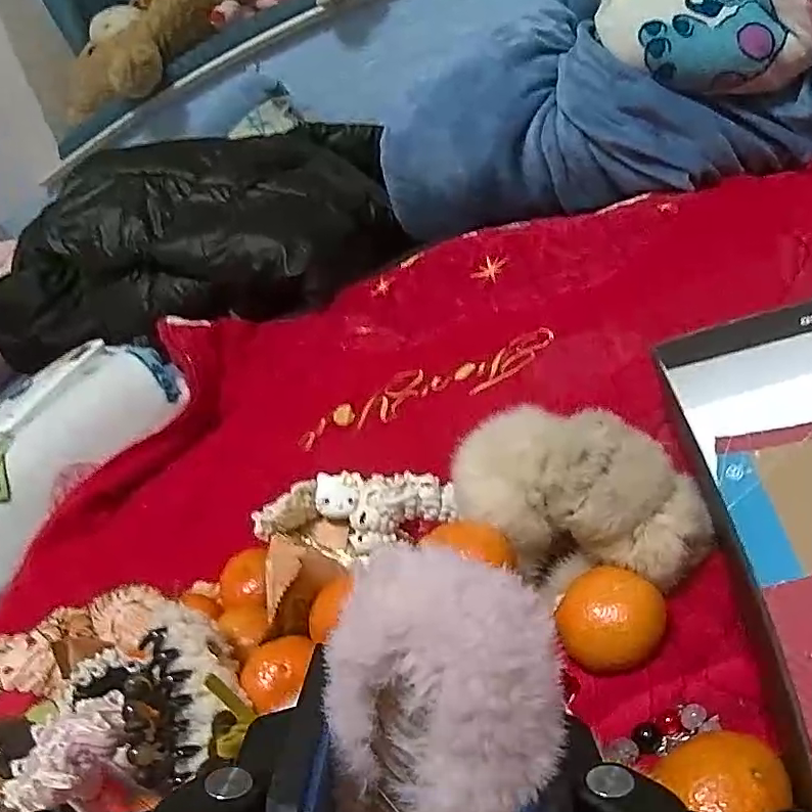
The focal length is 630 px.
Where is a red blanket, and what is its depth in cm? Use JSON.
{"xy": [557, 312], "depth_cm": 44.4}
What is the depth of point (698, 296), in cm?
37.2
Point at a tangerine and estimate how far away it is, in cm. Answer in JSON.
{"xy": [609, 617], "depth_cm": 19.6}
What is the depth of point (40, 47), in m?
1.07
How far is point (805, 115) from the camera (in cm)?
45.6
